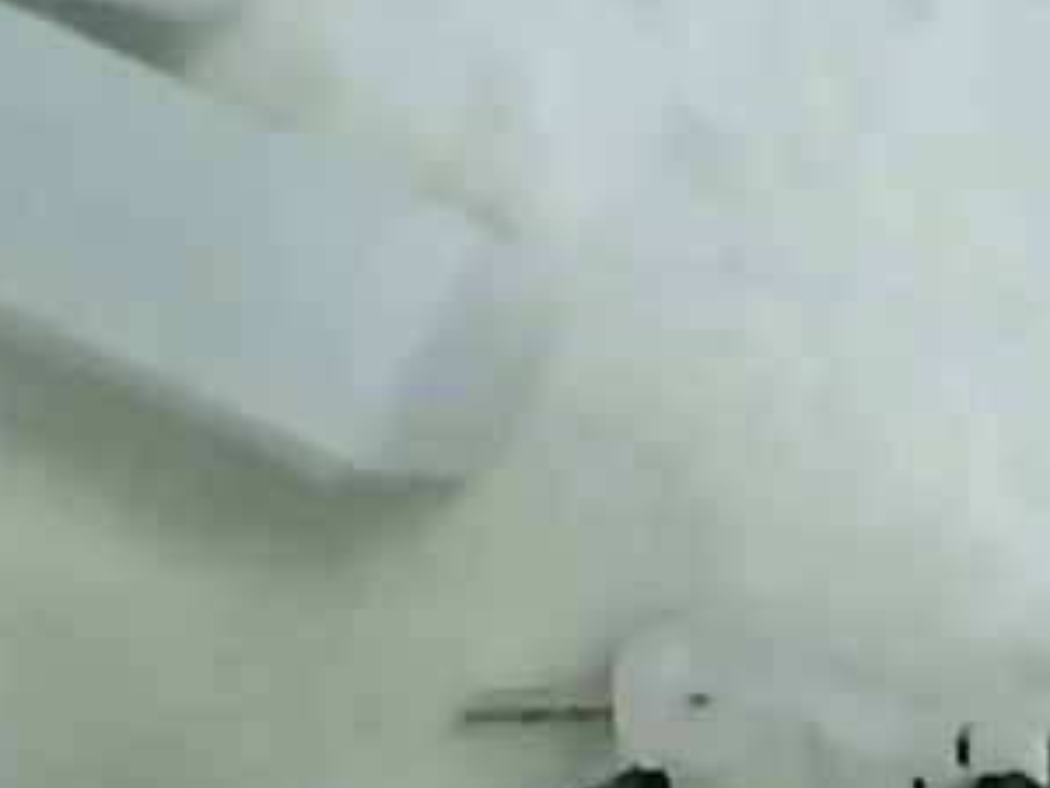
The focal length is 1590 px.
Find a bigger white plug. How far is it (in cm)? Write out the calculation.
Pixel: (267, 278)
Opposite edges: (87, 358), (205, 100)
Span in pixels = √((205 − 87)² + (358 − 100)²) = 284 px
Actual span ≈ 2.3 cm
Depth = focal length × actual span / span in pixels = 1590 × 2.3 / 284 = 12.9 cm
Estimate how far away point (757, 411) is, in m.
0.142
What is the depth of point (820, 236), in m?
0.138
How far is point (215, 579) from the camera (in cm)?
15.8
